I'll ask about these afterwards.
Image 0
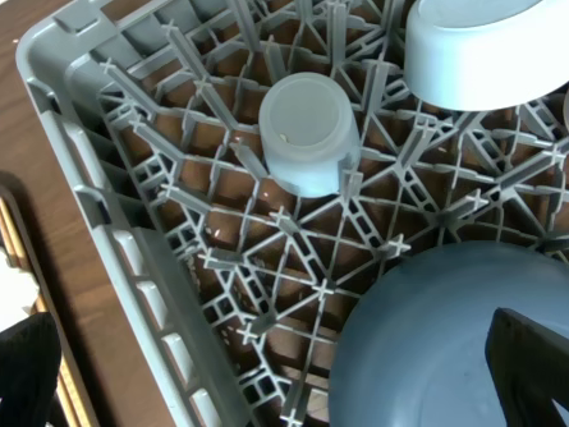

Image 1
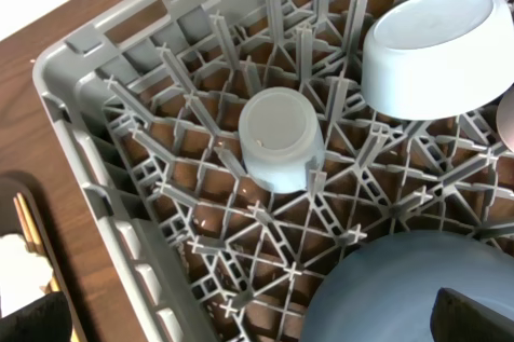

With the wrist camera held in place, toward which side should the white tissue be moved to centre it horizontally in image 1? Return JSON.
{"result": "right"}

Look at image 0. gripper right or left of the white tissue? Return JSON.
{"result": "right"}

